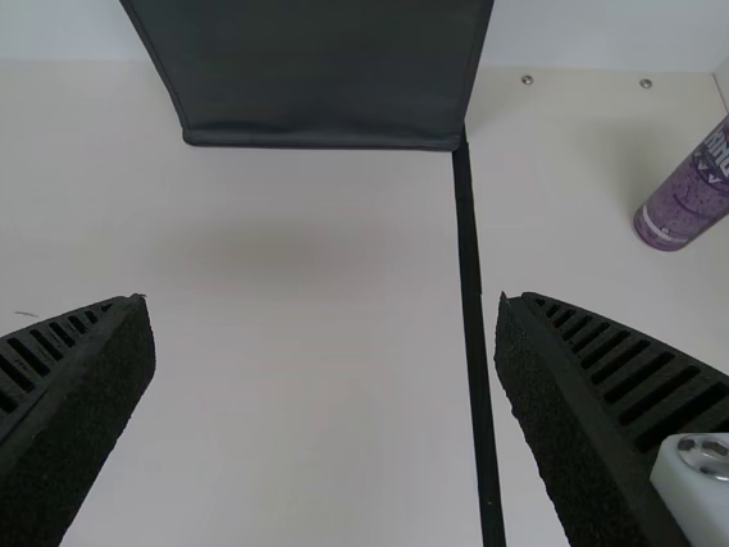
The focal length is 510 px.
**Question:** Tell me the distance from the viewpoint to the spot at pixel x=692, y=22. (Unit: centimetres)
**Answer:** Roughly 54.8 cm.

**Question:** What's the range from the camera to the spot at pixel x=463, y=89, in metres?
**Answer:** Roughly 0.474 m.

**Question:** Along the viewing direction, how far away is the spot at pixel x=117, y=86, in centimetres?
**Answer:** Roughly 56.9 cm.

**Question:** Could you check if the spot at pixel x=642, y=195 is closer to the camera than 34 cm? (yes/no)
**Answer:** No.

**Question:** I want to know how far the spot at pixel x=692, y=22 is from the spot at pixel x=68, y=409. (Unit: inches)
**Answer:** Roughly 27.1 in.

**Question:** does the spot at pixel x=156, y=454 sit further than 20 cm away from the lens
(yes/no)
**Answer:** Yes.

